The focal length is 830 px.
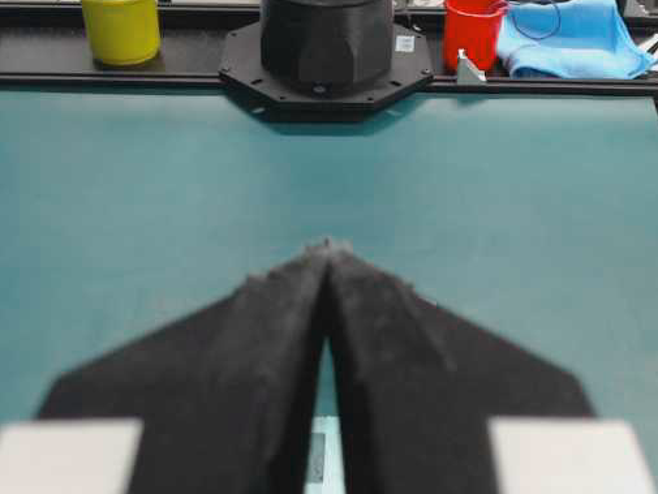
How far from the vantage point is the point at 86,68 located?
90.1 centimetres

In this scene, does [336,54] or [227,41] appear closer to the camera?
[336,54]

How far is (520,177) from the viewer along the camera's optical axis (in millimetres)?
755

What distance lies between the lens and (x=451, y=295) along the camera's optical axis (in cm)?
59.8

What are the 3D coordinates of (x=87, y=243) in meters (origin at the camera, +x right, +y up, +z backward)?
(-0.189, 0.003, -0.646)

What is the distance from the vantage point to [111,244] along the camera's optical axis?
64.5 centimetres

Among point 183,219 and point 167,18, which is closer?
point 183,219

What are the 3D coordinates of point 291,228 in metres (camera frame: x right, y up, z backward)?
(-0.031, 0.015, -0.672)

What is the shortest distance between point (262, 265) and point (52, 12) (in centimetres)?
56.5

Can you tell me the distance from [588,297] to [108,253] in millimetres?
359

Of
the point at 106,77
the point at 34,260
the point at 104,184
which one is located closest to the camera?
the point at 34,260

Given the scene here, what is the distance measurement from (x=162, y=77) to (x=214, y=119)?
0.280ft

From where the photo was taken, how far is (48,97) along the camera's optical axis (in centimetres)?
88.8

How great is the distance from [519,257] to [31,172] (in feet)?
1.419

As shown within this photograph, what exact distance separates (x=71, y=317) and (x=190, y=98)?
0.391m

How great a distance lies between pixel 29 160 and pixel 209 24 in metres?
0.341

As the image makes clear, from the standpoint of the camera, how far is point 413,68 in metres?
0.869

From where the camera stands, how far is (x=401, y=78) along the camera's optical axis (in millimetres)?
844

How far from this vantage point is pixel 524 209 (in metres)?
0.709

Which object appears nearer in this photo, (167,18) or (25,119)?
(25,119)

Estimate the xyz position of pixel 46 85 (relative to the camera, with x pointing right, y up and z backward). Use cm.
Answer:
(-30.5, 17.4, -88.7)

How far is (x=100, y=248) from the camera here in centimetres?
64.1

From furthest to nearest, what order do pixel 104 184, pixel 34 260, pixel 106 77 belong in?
pixel 106 77
pixel 104 184
pixel 34 260
